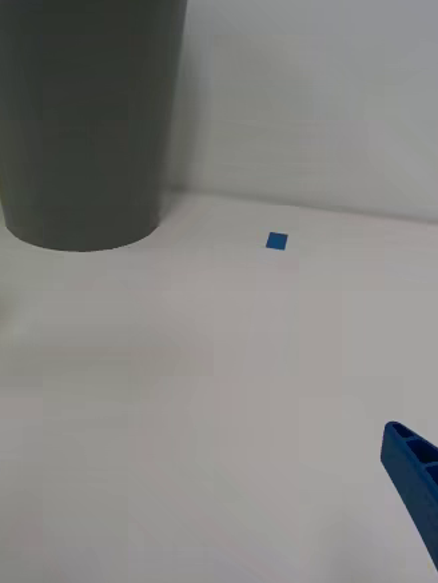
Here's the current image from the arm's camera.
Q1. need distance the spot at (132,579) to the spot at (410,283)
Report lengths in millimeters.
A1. 353 millimeters.

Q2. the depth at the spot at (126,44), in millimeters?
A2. 389 millimeters.

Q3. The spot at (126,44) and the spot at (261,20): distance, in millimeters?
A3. 187 millimeters.

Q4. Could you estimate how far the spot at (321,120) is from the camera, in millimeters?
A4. 560 millimeters.

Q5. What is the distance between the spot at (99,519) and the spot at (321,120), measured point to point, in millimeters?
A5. 458 millimeters.

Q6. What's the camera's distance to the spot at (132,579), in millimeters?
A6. 220 millimeters.

